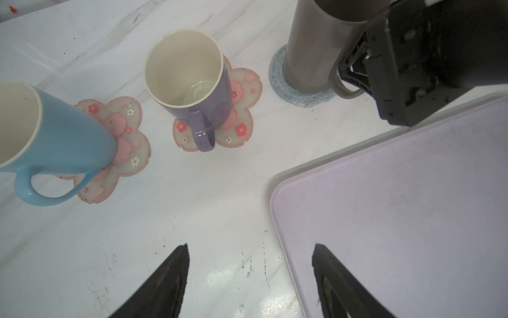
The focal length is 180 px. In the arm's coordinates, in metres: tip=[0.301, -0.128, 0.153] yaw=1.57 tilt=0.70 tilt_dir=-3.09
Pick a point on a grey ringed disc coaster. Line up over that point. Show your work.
Grey ringed disc coaster: at (280, 82)
Where the gripper would land: (257, 222)
Gap right in the image ≈ 0.038 m
Gap up in the image ≈ 0.188 m
Image right, in the arm's axes = (cos(yaw), sin(yaw)) = (cos(1.57), sin(1.57)) = (0.001, 1.000)
Image up, in the arm's axes = (-sin(yaw), cos(yaw)) = (-1.000, 0.001)
Move = gap right × image right + gap up × image up = 0.038 × (0.001, 1.000) + 0.188 × (-1.000, 0.001) = (-0.188, 0.038) m
New position = tip + move = (0.301, -0.128) + (-0.188, 0.038) = (0.113, -0.090) m
Length of the move = √((-0.188)² + 0.038²) = 0.192 m
Already lined up (within 0.02 m)? 0.192 ≥ 0.02, so no
